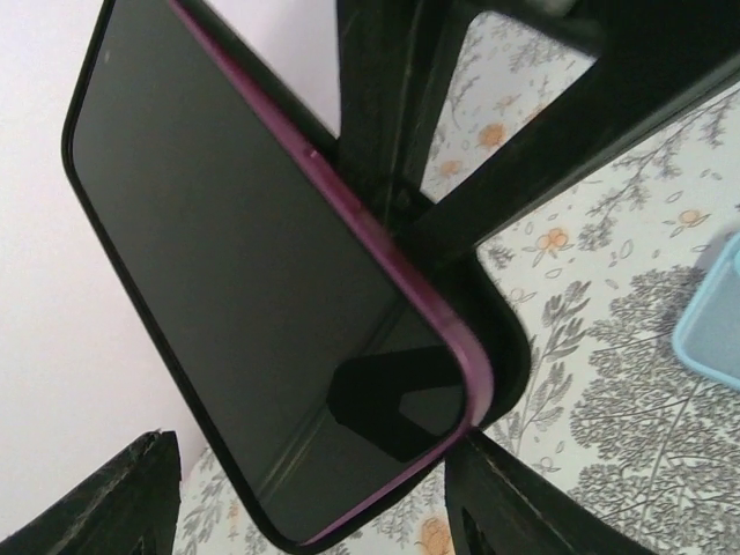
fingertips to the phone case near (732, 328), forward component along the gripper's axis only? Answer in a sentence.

Ignoring sideways offset, the phone case near (732, 328) is ahead of the fingertips along the approach axis by 125 mm.

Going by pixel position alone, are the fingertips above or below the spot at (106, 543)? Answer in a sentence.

In the photo, the fingertips are above the spot at (106, 543).

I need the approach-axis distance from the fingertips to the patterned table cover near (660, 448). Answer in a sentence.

The fingertips would draw even with the patterned table cover near (660, 448) after a forward move of 103 mm.

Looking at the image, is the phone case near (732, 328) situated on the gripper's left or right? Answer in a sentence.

In this image, the phone case near (732, 328) sits on the gripper's right.

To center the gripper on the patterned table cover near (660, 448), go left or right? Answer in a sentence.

Relative to the end effector, the patterned table cover near (660, 448) falls on the right.

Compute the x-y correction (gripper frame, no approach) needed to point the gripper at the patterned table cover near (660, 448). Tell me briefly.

You'd move 162 mm to the right and 96 mm down.

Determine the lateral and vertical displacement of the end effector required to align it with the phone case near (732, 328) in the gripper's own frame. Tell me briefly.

Shift 193 mm to the right and 45 mm down.

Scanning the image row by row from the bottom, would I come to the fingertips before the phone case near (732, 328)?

Yes.

